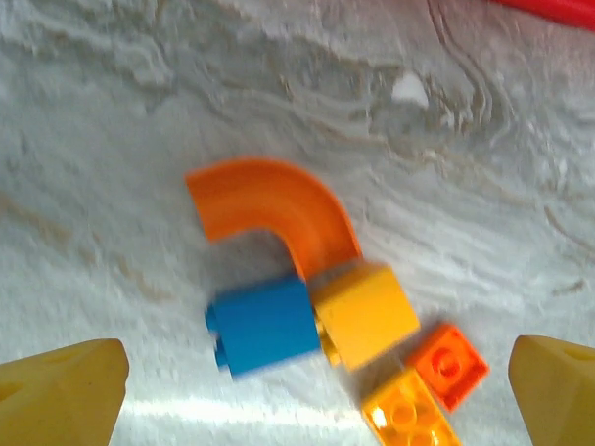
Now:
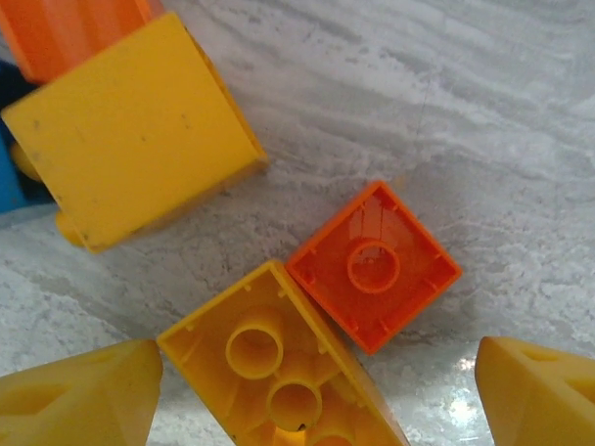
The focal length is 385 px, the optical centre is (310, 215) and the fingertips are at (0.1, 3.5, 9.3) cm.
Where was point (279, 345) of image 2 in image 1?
[415, 413]
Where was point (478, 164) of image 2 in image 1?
[489, 310]
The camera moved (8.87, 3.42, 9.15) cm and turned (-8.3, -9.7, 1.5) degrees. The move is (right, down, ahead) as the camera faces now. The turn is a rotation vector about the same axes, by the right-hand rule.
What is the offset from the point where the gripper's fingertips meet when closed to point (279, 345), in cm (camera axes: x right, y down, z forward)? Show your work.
Match in image 1: (415, 413)
Lens distortion: small
Corrected for the turn = (415, 413) rotated by (8.3, 9.7, -1.5) degrees = (485, 353)
Shift in x = 485 − 279 = 206 px
Pixels from centre = 485 − 310 = 175 px
Depth = (focal length × move right − pixels from centre × move ahead) ÷ shift = (385 × 8.87 − 175 × 9.15) ÷ 206 = (3414.95 − 1601.25) ÷ 206 = 1813.7 ÷ 206 = 8.8 cm
Right of the camera = (x − centre x) × depth ÷ focal length = (279 − 310) × 8.8 ÷ 385 = -0.7 cm
Down from the camera = (y − centre y) × depth ÷ focal length = (345 − 215) × 8.8 ÷ 385 = 3.0 cm
Offset = (right, down, depth) − fingertips = (-0.7, 3.0, 8.8) − (0.1, 3.5, 9.3) = (-0.8, -0.5, -0.5) cm
Would the fingertips close on that exact spot? yes
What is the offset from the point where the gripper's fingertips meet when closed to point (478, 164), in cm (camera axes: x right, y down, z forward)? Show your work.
Match in image 1: (489, 310)
Lens distortion: small
Corrected for the turn = (489, 310) rotated by (8.3, 9.7, -1.5) degrees = (572, 253)
Shift in x = 572 − 478 = 94 px
Pixels from centre = 572 − 310 = 262 px
Depth = (focal length × move right − pixels from centre × move ahead) ÷ shift = (385 × 8.87 − 262 × 9.15) ÷ 94 = (3414.95 − 2397.3) ÷ 94 = 1017.65 ÷ 94 = 10.8 cm
Right of the camera = (x − centre x) × depth ÷ focal length = (478 − 310) × 10.8 ÷ 385 = 4.7 cm
Down from the camera = (y − centre y) × depth ÷ focal length = (164 − 215) × 10.8 ÷ 385 = -1.4 cm
Offset = (right, down, depth) − fingertips = (4.7, -1.4, 10.8) − (0.1, 3.5, 9.3) = (4.6, -4.9, 1.5) cm
Would the fingertips close on that exact spot? no
